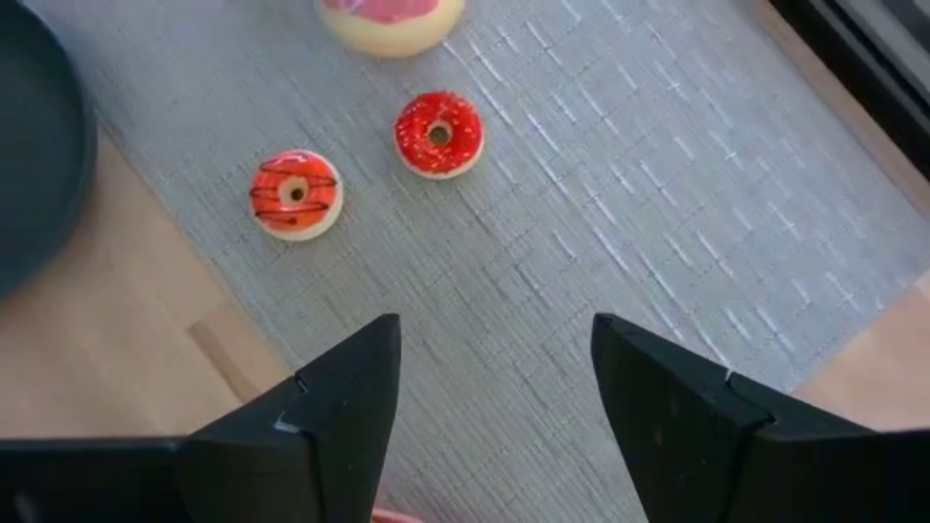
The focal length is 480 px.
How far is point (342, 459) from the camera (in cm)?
6.6
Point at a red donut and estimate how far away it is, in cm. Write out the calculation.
Location: (438, 128)
Edges: (395, 135), (483, 135)
Span in pixels = 483 - 395 = 88 px
Real span ≈ 4.8 cm
Distance = focal length × real span / span in pixels = 480 × 4.8 / 88 = 26.2 cm
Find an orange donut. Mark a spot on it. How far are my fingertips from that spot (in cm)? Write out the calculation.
Where the fingertips would meet: pixel (510, 343), depth ≈ 10.9 cm
Orange donut: pixel (295, 193), depth ≈ 27.0 cm
Ahead = object depth - fingertip depth = 27.0 - 10.9 = 16.1 cm
Right of the fingertips ≈ -10.6 cm
Down from the fingertips ≈ -5.7 cm
Distance = √(ahead² + right² + down²) = √(16.1² + (-10.6)² + (-5.7)²) = 20.1 cm
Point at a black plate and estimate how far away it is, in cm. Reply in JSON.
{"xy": [47, 114], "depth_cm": 26.2}
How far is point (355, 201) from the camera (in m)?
0.276
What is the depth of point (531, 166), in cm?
28.4
